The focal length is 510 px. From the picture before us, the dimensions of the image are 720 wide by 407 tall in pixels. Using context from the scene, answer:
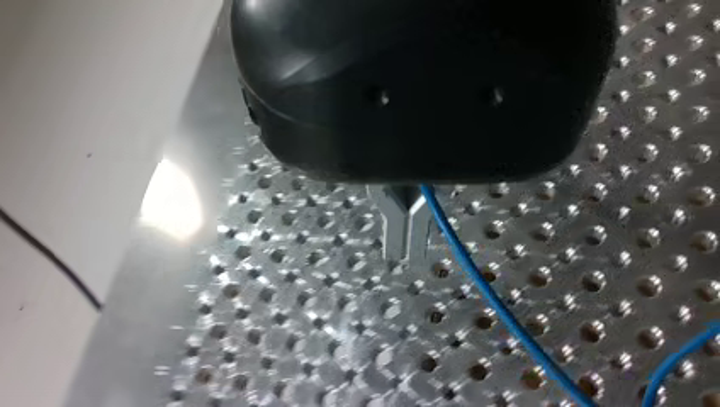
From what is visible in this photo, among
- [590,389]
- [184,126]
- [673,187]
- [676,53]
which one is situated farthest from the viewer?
[184,126]

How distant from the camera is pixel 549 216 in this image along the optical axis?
224 mm

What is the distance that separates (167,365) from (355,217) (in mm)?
112

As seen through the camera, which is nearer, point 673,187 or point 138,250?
point 673,187

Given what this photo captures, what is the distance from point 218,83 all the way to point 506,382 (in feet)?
0.776

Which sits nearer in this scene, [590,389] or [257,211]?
[590,389]

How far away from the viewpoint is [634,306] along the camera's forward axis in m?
0.200

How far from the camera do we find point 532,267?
0.711 feet

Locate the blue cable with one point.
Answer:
(484, 289)

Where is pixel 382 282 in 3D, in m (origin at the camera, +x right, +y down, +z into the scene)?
(0.008, 0.030, 0.232)

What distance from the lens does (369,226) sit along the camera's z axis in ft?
0.810

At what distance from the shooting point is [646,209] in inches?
8.44

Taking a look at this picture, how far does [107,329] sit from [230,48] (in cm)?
18.3

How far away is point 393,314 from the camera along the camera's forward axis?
225 millimetres

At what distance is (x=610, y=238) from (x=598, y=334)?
4.1cm

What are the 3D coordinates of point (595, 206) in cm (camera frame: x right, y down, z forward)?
(9.8, -0.4, 22.1)

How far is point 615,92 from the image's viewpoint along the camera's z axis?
24.0 centimetres

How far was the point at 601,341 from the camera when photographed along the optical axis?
7.79 inches
